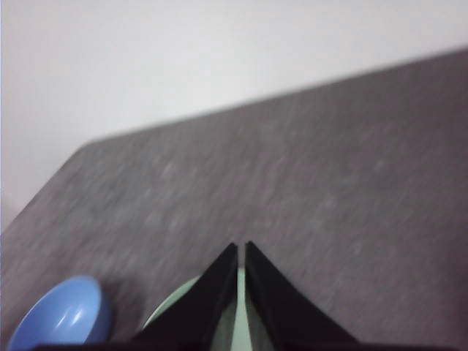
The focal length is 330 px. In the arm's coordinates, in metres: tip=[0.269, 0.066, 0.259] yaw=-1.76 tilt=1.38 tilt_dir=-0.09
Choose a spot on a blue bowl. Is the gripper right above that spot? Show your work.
Blue bowl: at (72, 314)
Going straight down, the gripper lands: below the picture
Offset right in the picture ~ -0.356 m
Offset up in the picture ~ 0.189 m
Picture right, in the arm's axes = (cos(yaw), sin(yaw)) = (cos(-1.76), sin(-1.76)) = (-0.188, -0.982)
Picture up, in the arm's axes = (-sin(yaw), cos(yaw)) = (0.982, -0.188)
Move = offset right * picture right + offset up * picture up = -0.356 * (-0.188, -0.982) + 0.189 * (0.982, -0.188) = (0.253, 0.314) m
Goal = tip + move = (0.269, 0.066) + (0.253, 0.314) = (0.522, 0.380) m
Distance to move = sqrt(0.253**2 + 0.314**2) = 0.403 m
Lined up (within 0.02 m)? 0.403 >= 0.02, so no
